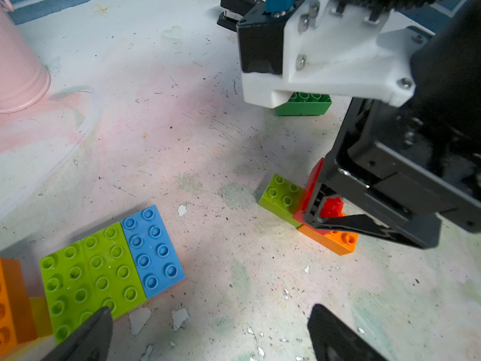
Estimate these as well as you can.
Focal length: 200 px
> What would you say the width of the blue brick at pixel (160, 269) is (cm)? No need to be exact. Return JSON.
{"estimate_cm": 3}
> What distance separates the lime brick at pixel (71, 301) from the camera (cm)? No need to be exact. Return JSON.
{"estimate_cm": 15}
> Need to know the nearer one: the blue brick at pixel (160, 269) or the green brick at pixel (282, 194). Return JSON.
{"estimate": "blue brick"}
> Tell me how far it is between the blue brick at pixel (160, 269) and the green brick at pixel (282, 194). Report lengths in cm. No need to be exact. Return JSON.
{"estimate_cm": 13}
> How big is the blue brick at pixel (160, 269) along its longest side (cm)? No need to be exact. Return JSON.
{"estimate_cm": 6}
